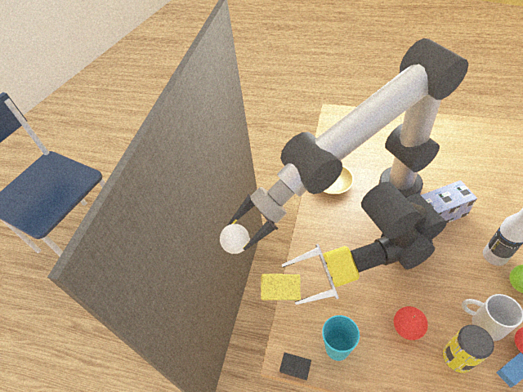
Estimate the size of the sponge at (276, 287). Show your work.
Actual size ≈ 8.8 cm
Opposite edges: (261, 287), (300, 287)
Apparent size = 300 - 261 = 39 px
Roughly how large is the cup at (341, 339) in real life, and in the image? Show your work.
Actual size ≈ 8.5 cm
Opposite edges: (336, 315), (346, 356)
Apparent size = √((346 - 336)² + (356 - 315)²) = 42 px
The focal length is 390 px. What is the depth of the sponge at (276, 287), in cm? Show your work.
Depth = focal length · actual size / apparent size = 390 · 8.8 / 39 = 88.0 cm
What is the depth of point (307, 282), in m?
1.012
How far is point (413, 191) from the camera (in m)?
1.115
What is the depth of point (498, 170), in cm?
117.8
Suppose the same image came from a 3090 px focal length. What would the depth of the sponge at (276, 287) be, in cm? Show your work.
Depth = focal length · actual size / apparent size = 3090 · 8.8 / 39 = 697.2 cm
